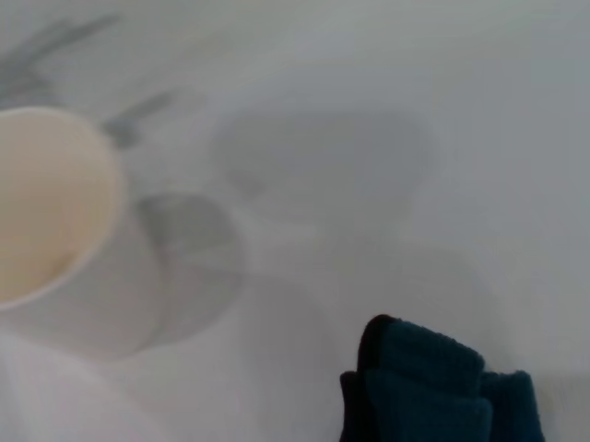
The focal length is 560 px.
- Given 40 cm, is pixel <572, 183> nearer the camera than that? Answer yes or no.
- Yes
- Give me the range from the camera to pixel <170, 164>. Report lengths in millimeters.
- The depth is 292 mm.
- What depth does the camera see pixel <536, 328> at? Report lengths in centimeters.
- Approximately 24.0 cm.
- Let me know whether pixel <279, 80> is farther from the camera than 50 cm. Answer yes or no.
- No
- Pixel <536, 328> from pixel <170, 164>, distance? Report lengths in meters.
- Roughly 0.192 m in a straight line.
